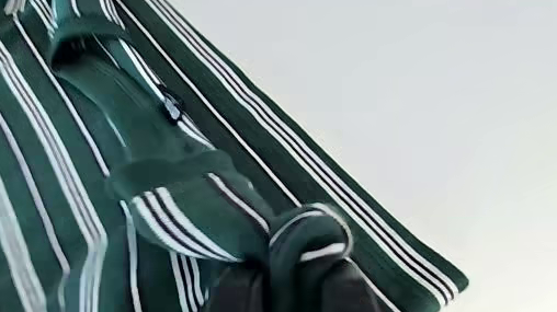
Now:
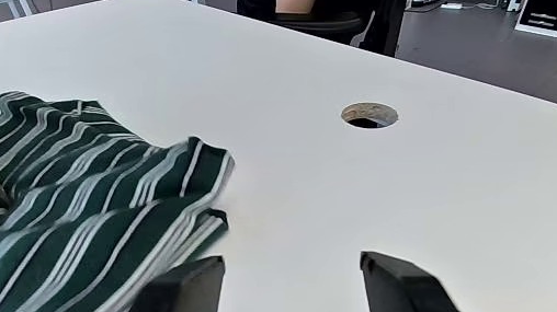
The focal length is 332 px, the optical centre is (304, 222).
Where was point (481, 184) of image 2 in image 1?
[514, 86]
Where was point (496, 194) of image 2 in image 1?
[526, 101]
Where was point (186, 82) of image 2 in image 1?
out of view
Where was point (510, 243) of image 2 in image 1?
[514, 162]
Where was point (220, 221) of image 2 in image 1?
moved
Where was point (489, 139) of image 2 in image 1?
[551, 24]
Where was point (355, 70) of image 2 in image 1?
out of view
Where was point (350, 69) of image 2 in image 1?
out of view
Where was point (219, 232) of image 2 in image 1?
moved
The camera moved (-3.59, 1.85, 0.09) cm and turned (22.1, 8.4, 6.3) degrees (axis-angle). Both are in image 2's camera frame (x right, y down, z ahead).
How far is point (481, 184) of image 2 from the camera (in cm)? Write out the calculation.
Match in image 1: (514, 86)
Lens distortion: small
Corrected for the turn = (514, 86) rotated by (-22.1, -8.4, -6.3) degrees = (431, 209)
Shift in x = 431 - 481 = -50 px
Pixels from centre = 431 - 304 = 127 px
Depth = (focal length · move right - pixels from centre · move ahead) / shift = (332 · (-3.59) - 127 · 0.09) / (-50) = (-1191.88 - 11.43) / (-50) = -1203.31 / (-50) = 24.1 cm
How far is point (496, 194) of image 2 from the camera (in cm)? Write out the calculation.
Match in image 1: (526, 101)
Lens distortion: small
Corrected for the turn = (526, 101) rotated by (-22.1, -8.4, -6.3) degrees = (444, 220)
Shift in x = 444 - 496 = -52 px
Pixels from centre = 444 - 304 = 140 px
Depth = (focal length · move right - pixels from centre · move ahead) / shift = (332 · (-3.59) - 140 · 0.09) / (-52) = (-1191.88 - 12.6) / (-52) = -1204.48 / (-52) = 23.2 cm
